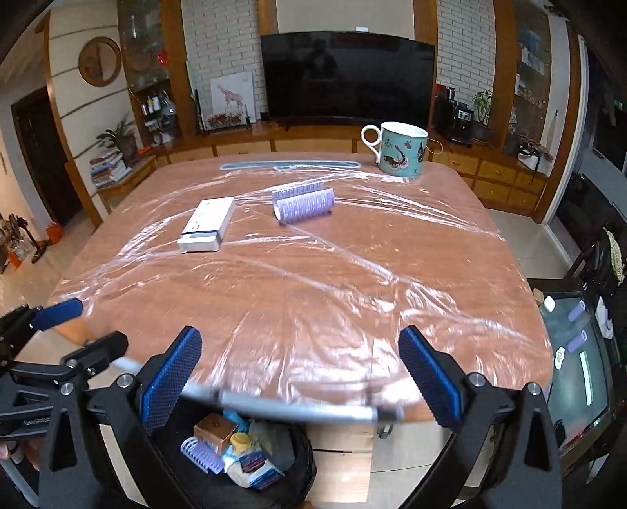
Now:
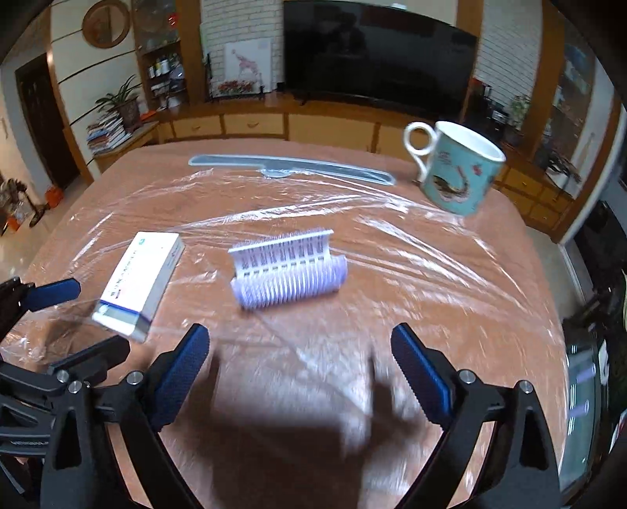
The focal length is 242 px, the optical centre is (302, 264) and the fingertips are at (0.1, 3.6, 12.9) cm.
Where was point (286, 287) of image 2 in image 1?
[304, 205]
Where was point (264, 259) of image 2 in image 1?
[291, 194]
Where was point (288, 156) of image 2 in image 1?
[289, 159]
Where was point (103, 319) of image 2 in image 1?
[188, 240]
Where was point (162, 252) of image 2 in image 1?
[224, 205]
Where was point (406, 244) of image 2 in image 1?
[371, 193]
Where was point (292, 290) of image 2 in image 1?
[307, 206]
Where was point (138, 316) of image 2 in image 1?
[216, 233]
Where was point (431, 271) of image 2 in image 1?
[387, 203]
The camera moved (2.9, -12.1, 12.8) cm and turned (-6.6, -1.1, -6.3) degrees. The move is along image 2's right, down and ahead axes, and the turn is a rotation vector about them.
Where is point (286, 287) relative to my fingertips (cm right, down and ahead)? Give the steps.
Match in image 1: (304, 205)
Lens distortion: small
Without the rotation = (304, 205) rotated by (6.6, 1.1, 6.3) degrees = (317, 175)
Shift in y = 175 - 287 = -112 px
Pixels from centre = 175 - 264 = -89 px
Depth = (focal length * move down - pixels from centre * move ahead) / shift = (242 * (-12.1) - (-89) * 12.8) / (-112) = (-2928.2 - (-1139.2)) / (-112) = -1789 / (-112) = 16.0 cm
Right of the camera = (x - centre x) * depth / focal length = (286 - 302) * 16.0 / 242 = -1.1 cm
Down from the camera = (y - centre y) * depth / focal length = (287 - 264) * 16.0 / 242 = 1.5 cm
Offset = (right, down, depth) - fingertips = (-1.1, 1.5, 16.0) - (0.1, 3.6, 12.9) = (-1.2, -2.1, 3.1) cm
If I closed now, would that point be between the fingertips? no
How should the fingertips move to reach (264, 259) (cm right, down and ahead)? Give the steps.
Match in image 1: (291, 194)
Lens distortion: small
Without the rotation = (291, 194) rotated by (6.6, 1.1, 6.3) degrees = (305, 162)
Shift in y = 162 - 259 = -97 px
Pixels from centre = 162 - 264 = -102 px
Depth = (focal length * move down - pixels from centre * move ahead) / shift = (242 * (-12.1) - (-102) * 12.8) / (-97) = (-2928.2 - (-1305.6)) / (-97) = -1622.6 / (-97) = 16.7 cm
Right of the camera = (x - centre x) * depth / focal length = (264 - 302) * 16.7 / 242 = -2.6 cm
Down from the camera = (y - centre y) * depth / focal length = (259 - 264) * 16.7 / 242 = -0.3 cm
Offset = (right, down, depth) - fingertips = (-2.6, -0.3, 16.7) - (0.1, 3.6, 12.9) = (-2.7, -3.9, 3.8) cm
If I closed now, would that point be between the fingertips? no
